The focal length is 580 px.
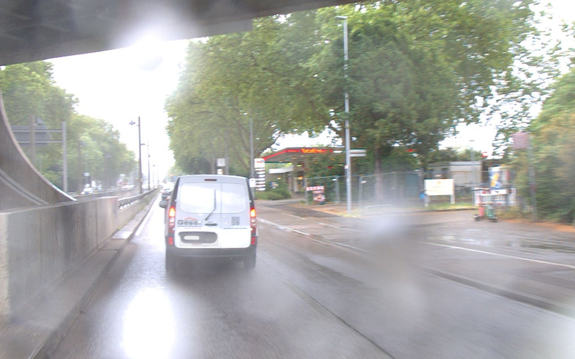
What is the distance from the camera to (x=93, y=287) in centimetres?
845

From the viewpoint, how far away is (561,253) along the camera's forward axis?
39.3 feet

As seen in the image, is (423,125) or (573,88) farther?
(423,125)

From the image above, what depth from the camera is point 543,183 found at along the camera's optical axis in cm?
1988

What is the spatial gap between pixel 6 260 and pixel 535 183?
1782 cm

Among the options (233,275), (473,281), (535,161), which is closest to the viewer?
(473,281)

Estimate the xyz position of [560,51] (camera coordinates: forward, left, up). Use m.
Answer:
(41.34, -19.42, 8.70)

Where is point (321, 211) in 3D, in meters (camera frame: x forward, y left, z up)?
(35.32, -2.06, -1.88)

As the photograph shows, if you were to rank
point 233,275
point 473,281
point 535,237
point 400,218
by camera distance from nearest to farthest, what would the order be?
point 473,281 → point 233,275 → point 535,237 → point 400,218

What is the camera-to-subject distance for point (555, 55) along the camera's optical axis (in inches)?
1737

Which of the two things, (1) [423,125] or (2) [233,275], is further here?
(1) [423,125]

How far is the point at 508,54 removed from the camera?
1670 inches

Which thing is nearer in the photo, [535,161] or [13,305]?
[13,305]

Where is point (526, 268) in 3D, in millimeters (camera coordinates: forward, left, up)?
(10164, -4193, -1497)

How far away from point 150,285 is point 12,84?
58043 mm

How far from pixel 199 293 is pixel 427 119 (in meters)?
24.1

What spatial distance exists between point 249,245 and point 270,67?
32.9 m

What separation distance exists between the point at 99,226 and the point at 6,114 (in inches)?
230

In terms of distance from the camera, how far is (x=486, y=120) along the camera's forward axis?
153ft

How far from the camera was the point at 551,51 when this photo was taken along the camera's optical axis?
4050cm

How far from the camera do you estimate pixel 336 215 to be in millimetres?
31666

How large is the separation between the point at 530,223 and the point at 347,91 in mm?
13558

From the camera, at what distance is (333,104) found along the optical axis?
3552cm
